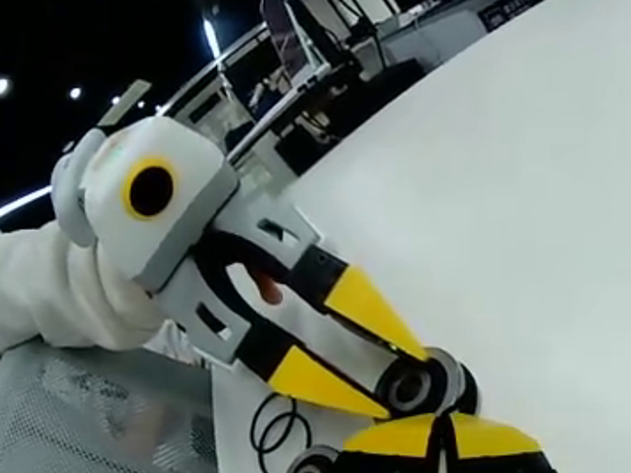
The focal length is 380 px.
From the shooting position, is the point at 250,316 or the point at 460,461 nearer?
the point at 460,461

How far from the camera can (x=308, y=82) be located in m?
0.596

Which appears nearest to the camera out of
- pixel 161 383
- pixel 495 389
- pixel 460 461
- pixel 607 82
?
pixel 460 461

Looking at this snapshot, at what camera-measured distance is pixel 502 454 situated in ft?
0.225

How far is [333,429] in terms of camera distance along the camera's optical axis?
0.172m

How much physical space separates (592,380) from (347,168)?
0.411 metres

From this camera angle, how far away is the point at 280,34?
0.723 metres

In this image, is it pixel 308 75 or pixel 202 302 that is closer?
pixel 202 302

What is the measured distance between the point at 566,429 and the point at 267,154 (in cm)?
327.5

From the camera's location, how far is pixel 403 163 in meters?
0.359

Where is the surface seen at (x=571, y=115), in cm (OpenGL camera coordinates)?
(18.4, 9.4, -21.9)

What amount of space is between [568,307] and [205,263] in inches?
6.92

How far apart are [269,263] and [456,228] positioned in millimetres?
118

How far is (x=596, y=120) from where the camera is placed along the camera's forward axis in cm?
19.3

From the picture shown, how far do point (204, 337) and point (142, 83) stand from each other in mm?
4609

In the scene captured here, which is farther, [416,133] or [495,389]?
[416,133]

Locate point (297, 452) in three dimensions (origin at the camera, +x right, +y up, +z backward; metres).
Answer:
(-0.017, -0.114, -0.177)

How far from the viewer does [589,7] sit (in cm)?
37.8

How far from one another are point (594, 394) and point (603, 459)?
0.083 feet

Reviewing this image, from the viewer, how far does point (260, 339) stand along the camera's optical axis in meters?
0.156

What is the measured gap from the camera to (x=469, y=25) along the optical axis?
1.531m

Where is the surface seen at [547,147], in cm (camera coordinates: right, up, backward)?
(15.4, 6.3, -21.4)

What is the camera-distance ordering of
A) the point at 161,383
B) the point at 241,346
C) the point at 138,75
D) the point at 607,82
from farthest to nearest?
the point at 138,75 → the point at 161,383 → the point at 607,82 → the point at 241,346
